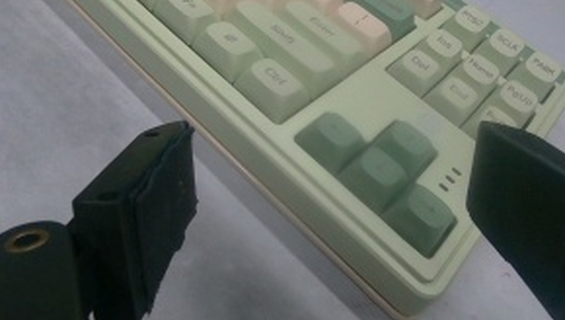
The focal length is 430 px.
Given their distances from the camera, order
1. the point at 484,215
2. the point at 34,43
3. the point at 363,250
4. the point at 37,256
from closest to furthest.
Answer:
the point at 37,256 → the point at 484,215 → the point at 363,250 → the point at 34,43

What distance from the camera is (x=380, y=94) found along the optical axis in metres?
0.165

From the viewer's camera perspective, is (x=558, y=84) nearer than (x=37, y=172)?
No

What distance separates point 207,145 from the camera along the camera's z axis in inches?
6.25

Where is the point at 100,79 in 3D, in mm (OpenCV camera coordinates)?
(-71, -32, 165)

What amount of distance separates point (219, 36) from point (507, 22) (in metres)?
0.227

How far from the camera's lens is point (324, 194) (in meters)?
0.135

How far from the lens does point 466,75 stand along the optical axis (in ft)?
0.563

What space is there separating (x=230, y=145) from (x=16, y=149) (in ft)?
0.227

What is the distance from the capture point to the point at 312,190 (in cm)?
13.6

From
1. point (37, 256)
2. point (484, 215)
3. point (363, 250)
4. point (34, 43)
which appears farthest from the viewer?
point (34, 43)

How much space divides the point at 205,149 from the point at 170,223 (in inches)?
3.03

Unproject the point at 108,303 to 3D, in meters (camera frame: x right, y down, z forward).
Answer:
(-0.028, 0.023, 0.070)

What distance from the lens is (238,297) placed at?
0.431 ft

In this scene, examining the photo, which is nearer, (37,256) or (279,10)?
(37,256)

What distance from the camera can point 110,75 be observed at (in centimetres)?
16.8

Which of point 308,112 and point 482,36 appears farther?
point 482,36

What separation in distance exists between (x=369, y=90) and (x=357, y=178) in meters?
0.045

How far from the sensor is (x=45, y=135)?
0.146 meters

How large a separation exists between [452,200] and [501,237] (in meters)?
0.059

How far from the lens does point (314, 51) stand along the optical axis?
0.161 metres

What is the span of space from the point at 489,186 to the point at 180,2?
5.02 inches

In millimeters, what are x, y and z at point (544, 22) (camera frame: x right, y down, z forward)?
(193, -101, 297)
